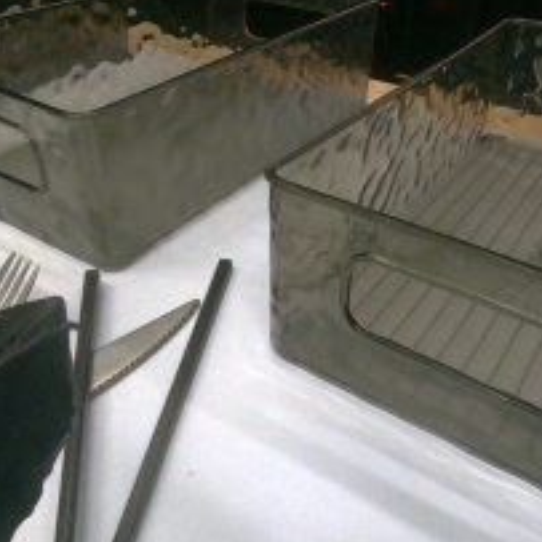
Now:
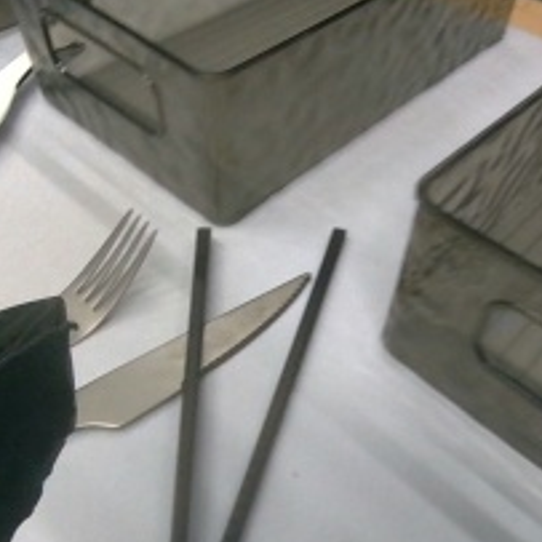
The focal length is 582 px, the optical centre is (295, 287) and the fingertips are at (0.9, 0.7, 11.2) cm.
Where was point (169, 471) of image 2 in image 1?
[54, 491]
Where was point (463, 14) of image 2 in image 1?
[320, 83]
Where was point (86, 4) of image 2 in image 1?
out of view
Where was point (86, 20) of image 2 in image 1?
out of view
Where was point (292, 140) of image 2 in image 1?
[173, 185]
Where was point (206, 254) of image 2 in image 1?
[95, 294]
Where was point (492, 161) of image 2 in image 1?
[344, 164]
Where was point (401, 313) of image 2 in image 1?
[283, 311]
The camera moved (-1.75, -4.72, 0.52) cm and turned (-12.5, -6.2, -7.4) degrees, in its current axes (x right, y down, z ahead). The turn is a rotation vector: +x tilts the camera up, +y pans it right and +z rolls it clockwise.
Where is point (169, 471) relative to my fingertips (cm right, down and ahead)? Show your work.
Match in image 1: (54, 491)
Lens distortion: small
Corrected for the turn = (54, 491) rotated by (12.5, 6.2, 7.4) degrees = (119, 326)
Parallax in y = 326 − 471 = -145 px
Pixels from centre = 326 − 287 = 39 px
Depth = (focal length × move down − pixels from centre × move ahead) / parallax = (582 × (-4.72) − 39 × 0.52) / (-145) = (-2747.04 − 20.28) / (-145) = -2767.32 / (-145) = 19.1 cm
Right of the camera = (x − centre x) × depth / focal length = (169 − 295) × 19.1 / 582 = -4.1 cm
Down from the camera = (y − centre y) × depth / focal length = (471 − 287) × 19.1 / 582 = 6.0 cm
From the fingertips = (right, down, depth) − fingertips = (-4.1, 6.0, 19.1) − (0.9, 0.7, 11.2) = (-5.0, 5.3, 7.9) cm
Between the fingers? no
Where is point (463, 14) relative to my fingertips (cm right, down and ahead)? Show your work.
Match in image 1: (320, 83)
Lens distortion: small
Corrected for the turn = (320, 83) rotated by (12.5, 6.2, 7.4) degrees = (428, -68)
Parallax in y = -68 − 14 = -82 px
Pixels from centre = -68 − 287 = -355 px
Depth = (focal length × move down − pixels from centre × move ahead) / parallax = (582 × (-4.72) − (-355) × 0.52) / (-82) = (-2747.04 − (-184.6)) / (-82) = -2562.44 / (-82) = 31.2 cm
Right of the camera ≈ 9.1 cm
Down from the camera ≈ -14.8 cm
From the fingertips = (right, down, depth) − fingertips = (9.1, -14.8, 31.2) − (0.9, 0.7, 11.2) = (8.2, -15.5, 20.0) cm
Between the fingers? no
